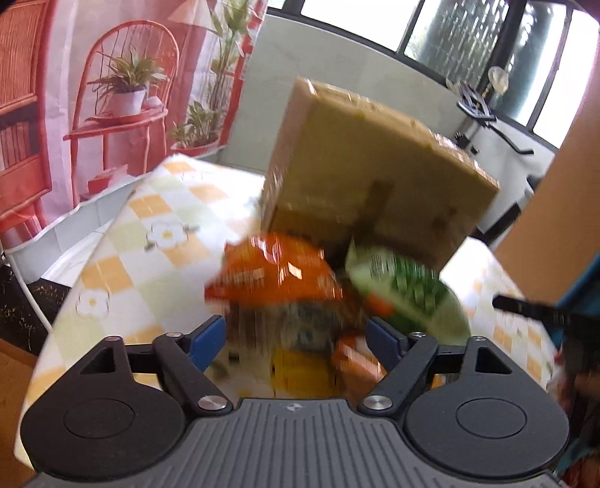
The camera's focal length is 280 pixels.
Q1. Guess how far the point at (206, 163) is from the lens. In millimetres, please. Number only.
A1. 545

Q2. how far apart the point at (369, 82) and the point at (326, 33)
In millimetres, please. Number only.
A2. 399

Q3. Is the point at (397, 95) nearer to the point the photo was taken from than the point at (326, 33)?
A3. nope

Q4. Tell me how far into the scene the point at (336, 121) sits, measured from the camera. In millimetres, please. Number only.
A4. 257

